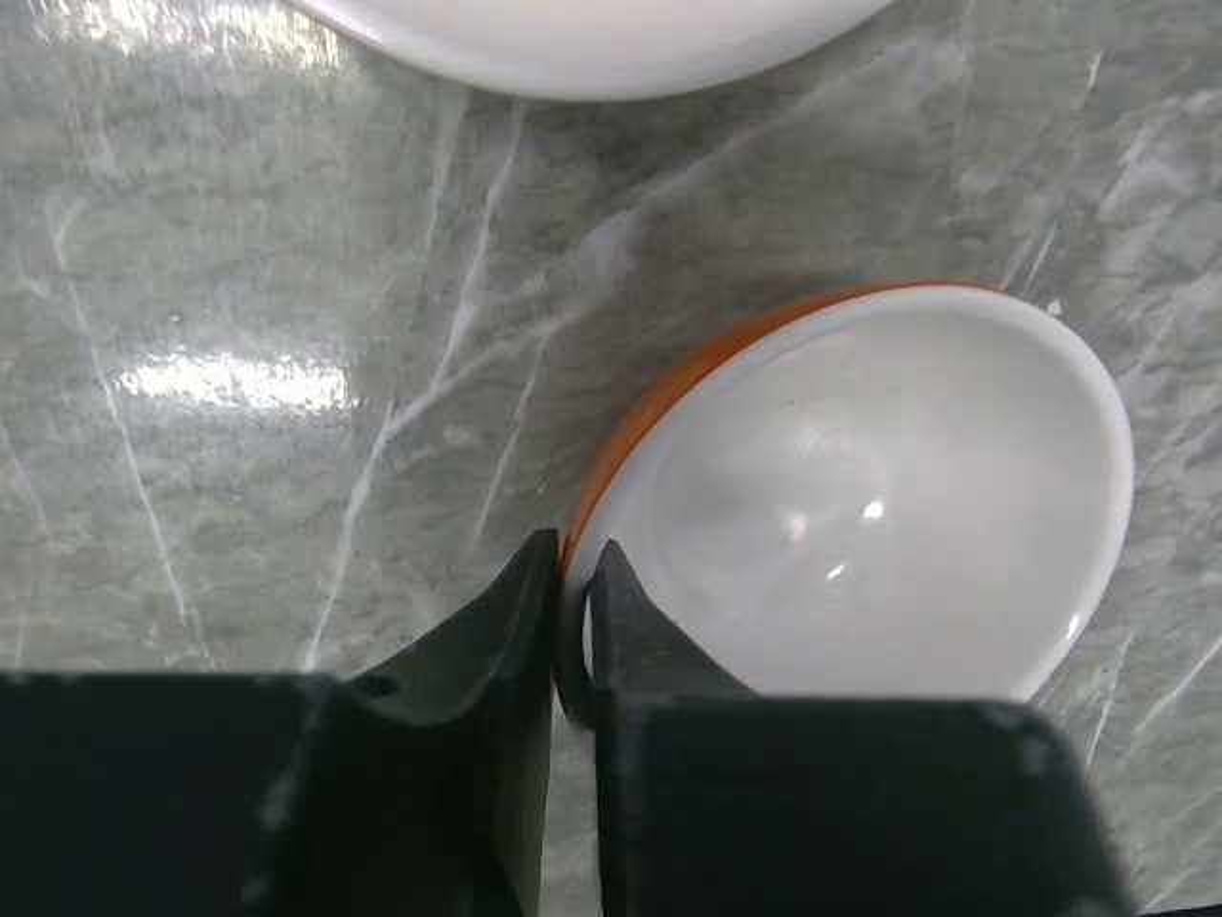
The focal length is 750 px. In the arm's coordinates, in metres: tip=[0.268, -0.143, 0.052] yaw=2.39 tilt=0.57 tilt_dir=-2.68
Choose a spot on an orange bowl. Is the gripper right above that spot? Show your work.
Orange bowl: pixel (879, 516)
Going straight down, the gripper lands at: (549, 476)
Gap right in the image ≈ 0.078 m
Gap up in the image ≈ -0.007 m
Image right, in the arm's axes = (cos(yaw), sin(yaw)) = (cos(2.39), sin(2.39)) = (-0.731, 0.683)
Image up, in the arm's axes = (-sin(yaw), cos(yaw)) = (-0.683, -0.731)
Move = gap right * image right + gap up * image up = 0.078 * (-0.731, 0.683) + (-0.007) * (-0.683, -0.731) = (-0.052, 0.058) m
New position = tip + move = (0.268, -0.143) + (-0.052, 0.058) = (0.216, -0.085) m
Distance to move = sqrt((-0.052)^2 + 0.058^2) = 0.078 m
Lined up (within 0.02 m)? 0.078 >= 0.02, so no
